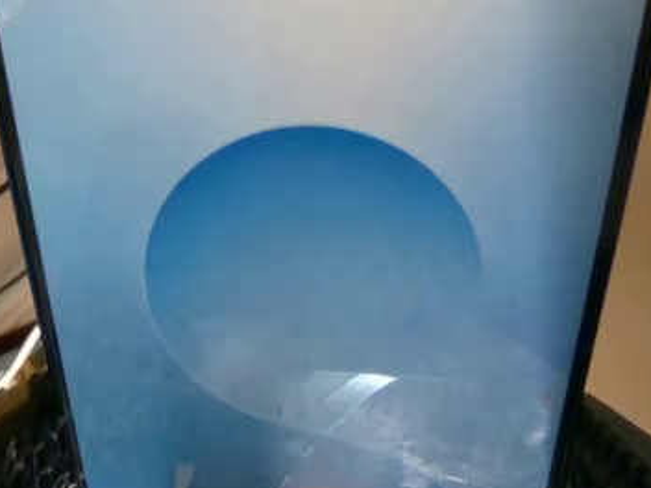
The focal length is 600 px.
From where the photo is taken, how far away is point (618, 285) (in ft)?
2.85

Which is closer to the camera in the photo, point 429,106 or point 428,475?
point 429,106

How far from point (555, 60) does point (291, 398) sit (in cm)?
5.6

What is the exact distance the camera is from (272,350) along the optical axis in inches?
3.26

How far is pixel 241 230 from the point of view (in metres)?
0.07

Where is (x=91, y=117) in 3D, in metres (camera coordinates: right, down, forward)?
(-0.028, -0.015, 0.069)

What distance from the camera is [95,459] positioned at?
9.1cm

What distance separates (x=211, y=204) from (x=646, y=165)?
0.90m

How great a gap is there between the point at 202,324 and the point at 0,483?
0.03m

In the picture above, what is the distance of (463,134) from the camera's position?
0.07 m

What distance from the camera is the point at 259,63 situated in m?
0.07

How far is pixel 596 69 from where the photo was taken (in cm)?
6.6

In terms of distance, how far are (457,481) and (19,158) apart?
0.07 meters

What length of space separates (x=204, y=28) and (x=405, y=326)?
0.04m

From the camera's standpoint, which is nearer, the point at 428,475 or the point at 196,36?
the point at 196,36

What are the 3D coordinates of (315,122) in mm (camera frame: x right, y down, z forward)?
(-1, -14, 69)

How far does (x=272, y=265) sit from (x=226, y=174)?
1.3 cm

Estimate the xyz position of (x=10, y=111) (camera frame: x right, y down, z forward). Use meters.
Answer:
(-0.037, -0.016, 0.069)

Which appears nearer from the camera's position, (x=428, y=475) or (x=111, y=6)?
(x=111, y=6)

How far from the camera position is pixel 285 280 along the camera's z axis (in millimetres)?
78

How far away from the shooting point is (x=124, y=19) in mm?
65
